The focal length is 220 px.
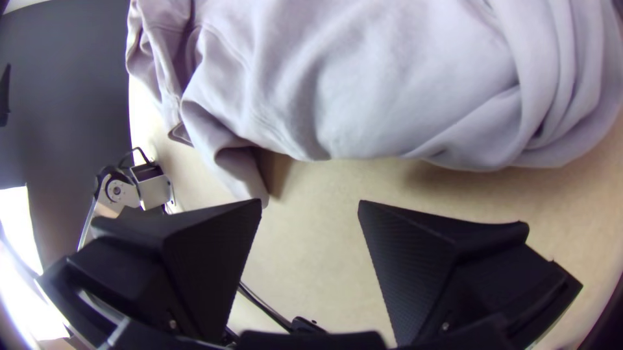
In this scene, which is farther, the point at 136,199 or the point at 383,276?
the point at 136,199

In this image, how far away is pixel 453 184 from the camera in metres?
0.103

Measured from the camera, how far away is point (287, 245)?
0.186 metres

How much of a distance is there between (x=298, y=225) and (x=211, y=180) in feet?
0.400

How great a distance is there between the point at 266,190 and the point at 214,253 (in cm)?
11.4

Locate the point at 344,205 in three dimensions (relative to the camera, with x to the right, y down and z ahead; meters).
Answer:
(0.023, 0.038, 0.145)

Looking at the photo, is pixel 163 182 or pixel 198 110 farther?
pixel 163 182

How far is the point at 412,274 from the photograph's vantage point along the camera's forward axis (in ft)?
0.208

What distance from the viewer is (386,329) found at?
0.146 meters

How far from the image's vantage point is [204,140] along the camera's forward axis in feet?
0.459

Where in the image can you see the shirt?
(389, 91)

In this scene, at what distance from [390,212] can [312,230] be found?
94 mm

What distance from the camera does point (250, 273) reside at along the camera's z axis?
0.780 feet

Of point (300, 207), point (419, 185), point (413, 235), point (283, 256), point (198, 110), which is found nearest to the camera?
point (413, 235)

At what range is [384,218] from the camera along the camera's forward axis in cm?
8.9

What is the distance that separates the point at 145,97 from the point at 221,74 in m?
0.340

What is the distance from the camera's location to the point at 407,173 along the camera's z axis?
0.117 metres

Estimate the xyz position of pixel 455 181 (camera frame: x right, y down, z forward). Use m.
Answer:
(0.079, 0.018, 0.102)
